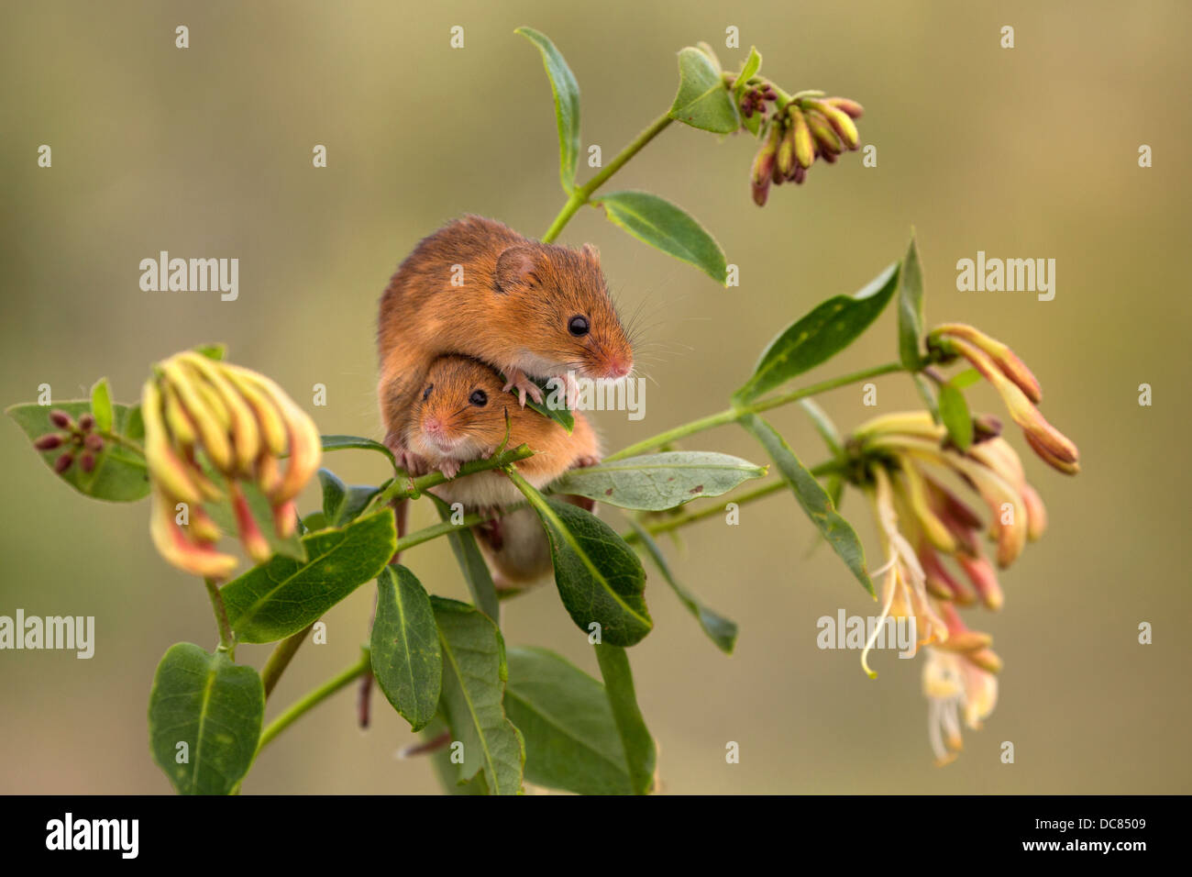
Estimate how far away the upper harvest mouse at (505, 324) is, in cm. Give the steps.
Edges: (378, 392), (614, 303)
Actual span ≈ 3.2 cm
Span in pixels = √((614 - 378)² + (392 - 303)²) = 252 px
Focal length ≈ 4440 px
Depth = focal length × actual span / span in pixels = 4440 × 3.2 / 252 = 56.4 cm
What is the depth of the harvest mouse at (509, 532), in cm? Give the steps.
Edges: (578, 412), (503, 589)
Actual span ≈ 2.4 cm
Span in pixels = √((578 - 503)² + (589 - 412)²) = 192 px
Depth = focal length × actual span / span in pixels = 4440 × 2.4 / 192 = 55.5 cm
